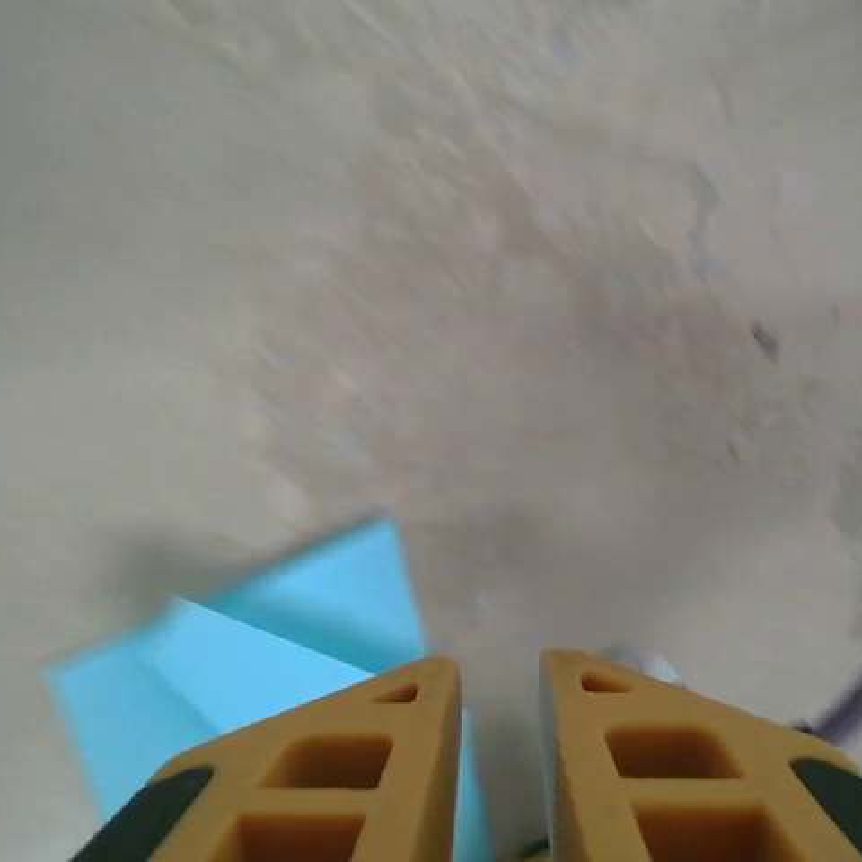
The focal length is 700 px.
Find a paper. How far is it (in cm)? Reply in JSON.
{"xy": [263, 656], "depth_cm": 19.2}
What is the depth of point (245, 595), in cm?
18.9
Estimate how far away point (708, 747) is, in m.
0.069
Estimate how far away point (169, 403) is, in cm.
17.7
